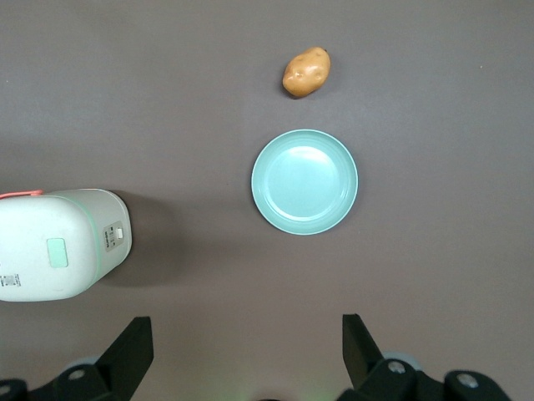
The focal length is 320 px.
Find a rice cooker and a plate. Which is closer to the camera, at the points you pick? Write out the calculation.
Rice cooker: pixel (58, 247), depth ≈ 47.1 cm
Plate: pixel (305, 182), depth ≈ 61.4 cm
Compare the depths: 47.1 < 61.4
Closer to the camera: rice cooker
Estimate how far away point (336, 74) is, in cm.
59.5
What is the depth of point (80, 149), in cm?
62.8
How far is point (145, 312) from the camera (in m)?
0.672
